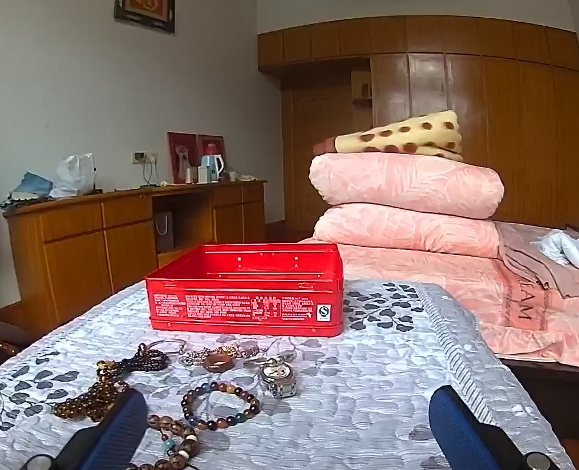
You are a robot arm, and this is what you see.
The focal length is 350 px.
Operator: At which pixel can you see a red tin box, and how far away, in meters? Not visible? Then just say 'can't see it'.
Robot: (245, 289), 0.40 m
